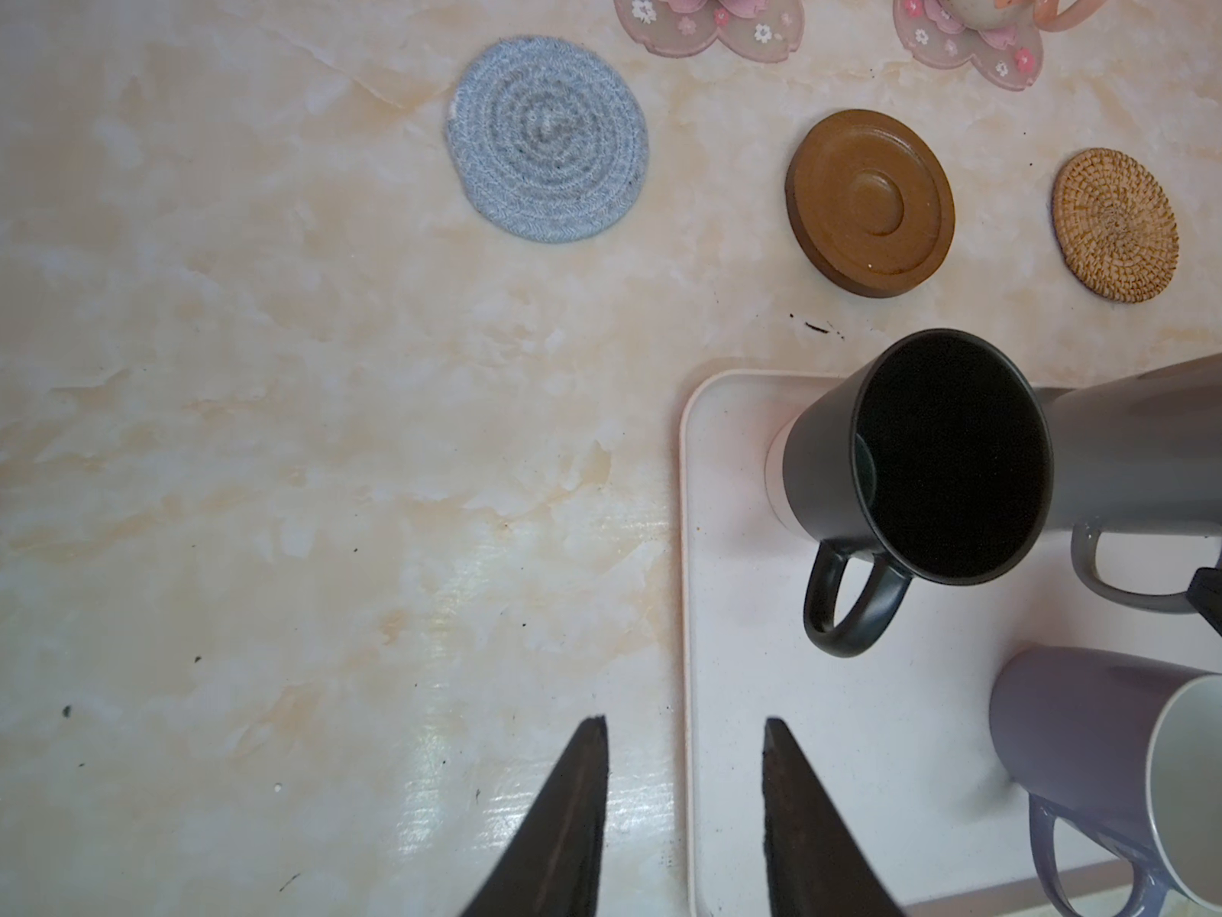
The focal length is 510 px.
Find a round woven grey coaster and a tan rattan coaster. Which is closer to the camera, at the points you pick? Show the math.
Round woven grey coaster: pixel (549, 135), depth ≈ 27.3 cm
Tan rattan coaster: pixel (1114, 221), depth ≈ 36.0 cm
Depths: 27.3 < 36.0
Answer: round woven grey coaster
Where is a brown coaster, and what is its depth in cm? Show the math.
Location: (870, 199)
Edge pixels: (814, 127), (923, 280)
Span in pixels = √((923 - 814)² + (280 - 127)²) = 188 px
Physical span ≈ 10.8 cm
Distance from the camera = focal length · physical span / span in pixels = 510 · 10.8 / 188 = 29.3 cm
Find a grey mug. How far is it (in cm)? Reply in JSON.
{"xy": [1216, 444], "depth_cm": 20.5}
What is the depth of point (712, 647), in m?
0.262
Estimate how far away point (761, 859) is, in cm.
25.4
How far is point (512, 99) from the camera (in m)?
0.271
